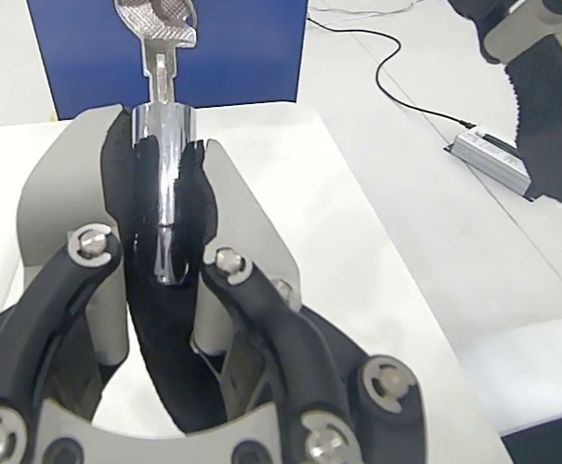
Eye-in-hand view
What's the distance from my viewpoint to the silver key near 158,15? Close to 125mm.
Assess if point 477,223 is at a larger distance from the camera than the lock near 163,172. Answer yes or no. Yes
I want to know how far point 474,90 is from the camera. It's about 1873mm away.
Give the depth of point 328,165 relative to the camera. 575mm.
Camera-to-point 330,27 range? Around 2215mm.
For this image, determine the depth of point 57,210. The camera is 83mm from point 57,210.
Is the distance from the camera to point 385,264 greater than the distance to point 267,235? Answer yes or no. Yes
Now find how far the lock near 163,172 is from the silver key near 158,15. Just about 53mm.
